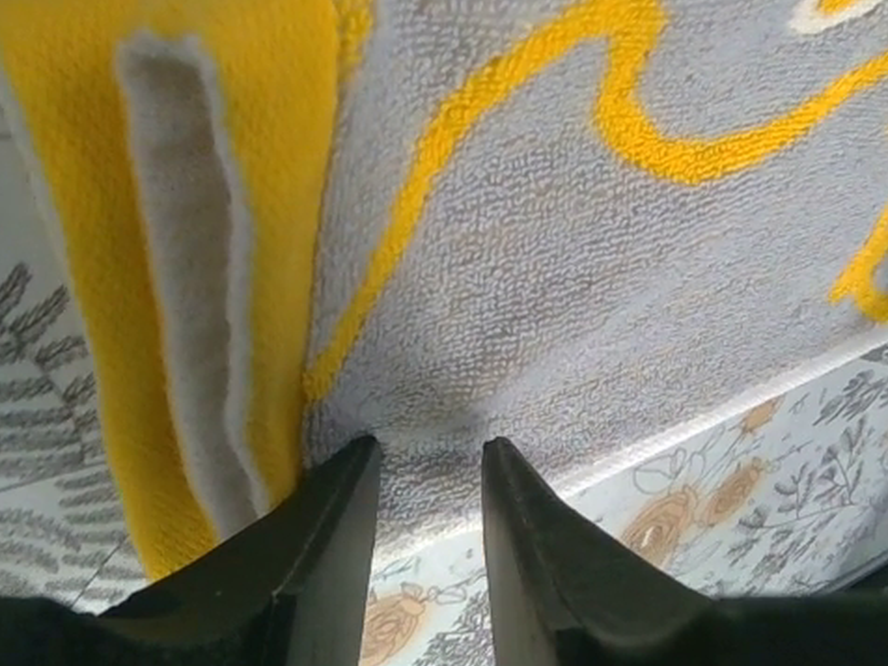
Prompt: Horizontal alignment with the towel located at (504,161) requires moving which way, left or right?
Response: Pretty sure it's right.

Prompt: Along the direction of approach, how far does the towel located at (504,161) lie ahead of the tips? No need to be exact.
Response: The towel located at (504,161): 2 cm.

